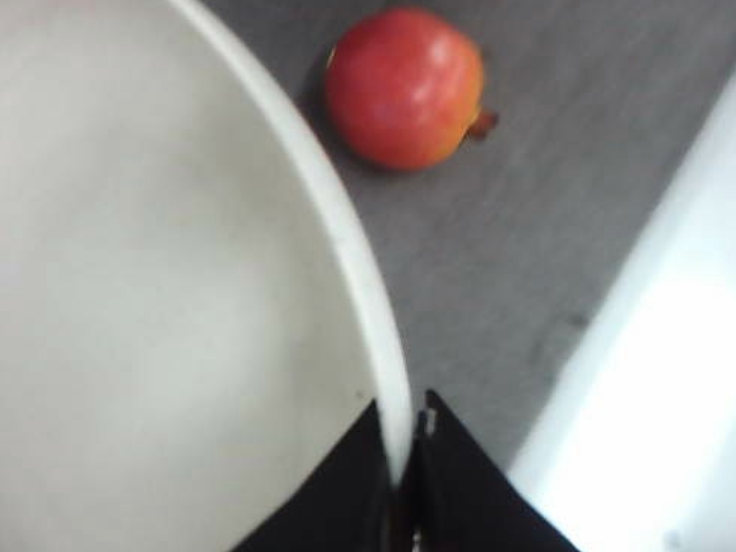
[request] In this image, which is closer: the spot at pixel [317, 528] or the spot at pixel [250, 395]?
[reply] spot at pixel [317, 528]
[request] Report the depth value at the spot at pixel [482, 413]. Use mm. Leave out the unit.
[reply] 356
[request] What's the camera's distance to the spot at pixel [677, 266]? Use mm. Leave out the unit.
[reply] 368
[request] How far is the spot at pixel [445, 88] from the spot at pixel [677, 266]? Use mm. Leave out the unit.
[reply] 163
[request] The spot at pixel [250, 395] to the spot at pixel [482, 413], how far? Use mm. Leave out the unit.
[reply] 225
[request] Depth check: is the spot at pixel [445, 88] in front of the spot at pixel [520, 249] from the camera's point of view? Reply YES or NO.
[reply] YES
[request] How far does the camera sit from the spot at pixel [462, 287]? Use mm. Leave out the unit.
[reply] 368
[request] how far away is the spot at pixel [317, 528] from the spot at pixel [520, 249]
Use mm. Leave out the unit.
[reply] 306
